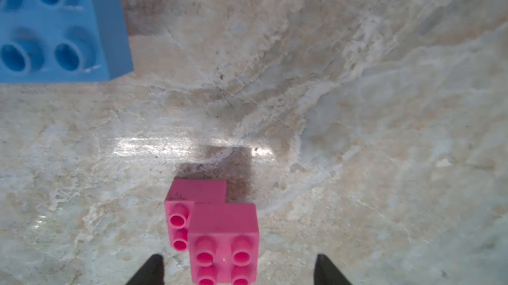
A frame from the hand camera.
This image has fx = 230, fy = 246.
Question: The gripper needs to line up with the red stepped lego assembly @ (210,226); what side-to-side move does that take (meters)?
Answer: 0.015 to the left

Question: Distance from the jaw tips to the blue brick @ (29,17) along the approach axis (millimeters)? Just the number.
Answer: 10

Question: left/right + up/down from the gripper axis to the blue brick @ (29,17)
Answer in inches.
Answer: 2.4 to the left, 3.5 up

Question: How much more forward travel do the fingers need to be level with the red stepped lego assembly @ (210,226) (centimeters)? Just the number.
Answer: 1.1

